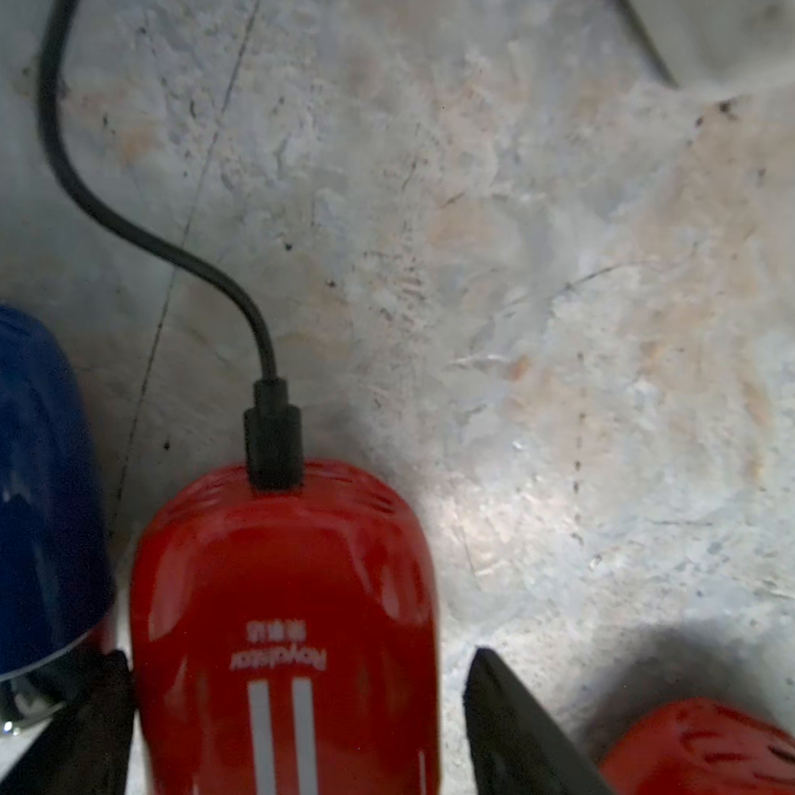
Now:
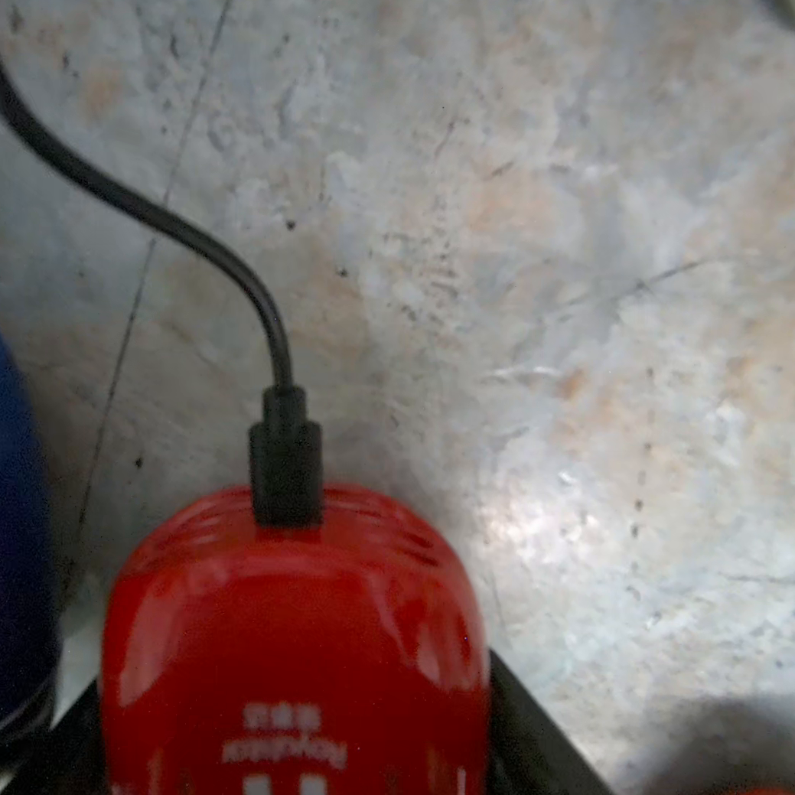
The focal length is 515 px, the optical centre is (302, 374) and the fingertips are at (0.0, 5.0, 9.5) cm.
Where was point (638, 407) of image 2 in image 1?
[572, 384]
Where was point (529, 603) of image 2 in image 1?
[493, 551]
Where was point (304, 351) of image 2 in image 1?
[303, 349]
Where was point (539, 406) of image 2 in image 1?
[493, 387]
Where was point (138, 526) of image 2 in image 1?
[165, 497]
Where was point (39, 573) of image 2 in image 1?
[94, 531]
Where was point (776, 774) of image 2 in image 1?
[704, 689]
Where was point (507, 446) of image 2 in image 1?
[470, 420]
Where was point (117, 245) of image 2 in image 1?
[147, 268]
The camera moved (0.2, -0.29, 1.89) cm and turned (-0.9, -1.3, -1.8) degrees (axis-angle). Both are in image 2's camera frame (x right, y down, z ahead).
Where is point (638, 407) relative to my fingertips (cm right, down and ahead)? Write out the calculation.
Match in image 1: (572, 384)
Lens distortion: small
Corrected for the turn = (572, 384) rotated by (0.9, 1.3, 1.8) degrees = (587, 385)
Disparity in x = 587 − 638 = -51 px
Pixels from centre = 587 − 302 = 285 px
Depth = (focal length × move right − pixels from centre × move ahead) / disparity = (515 × 0.2 − 285 × 1.89) / (-51) = (103 − 538.65) / (-51) = -435.65 / (-51) = 8.5 cm
Right of the camera = (x − centre x) × depth / focal length = (638 − 302) × 8.5 / 515 = 5.5 cm
Down from the camera = (y − centre y) × depth / focal length = (407 − 374) × 8.5 / 515 = 0.5 cm
From the fingertips = (right, down, depth) − fingertips = (5.5, 0.5, 8.5) − (0.0, 5.0, 9.5) = (5.5, -4.5, -1.0) cm
Is that point where the fingertips would close? no
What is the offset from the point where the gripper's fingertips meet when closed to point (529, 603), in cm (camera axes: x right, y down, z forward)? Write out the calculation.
Match in image 1: (493, 551)
Lens distortion: small
Corrected for the turn = (493, 551) rotated by (0.9, 1.3, 1.8) degrees = (500, 550)
Disparity in y = 550 − 603 = -53 px
Pixels from centre = 550 − 374 = 176 px
Depth = (focal length × move down − pixels from centre × move ahead) / disparity = (515 × (-0.29) − 176 × 1.89) / (-53) = (-149.35 − 332.64) / (-53) = -481.99 / (-53) = 9.1 cm
Right of the camera ≈ 4.0 cm
Down from the camera ≈ 3.8 cm
From the fingertips = (right, down, depth) − fingertips = (4.0, 3.8, 9.1) − (0.0, 5.0, 9.5) = (4.0, -1.2, -0.4) cm
Is that point where the fingertips would close? maybe
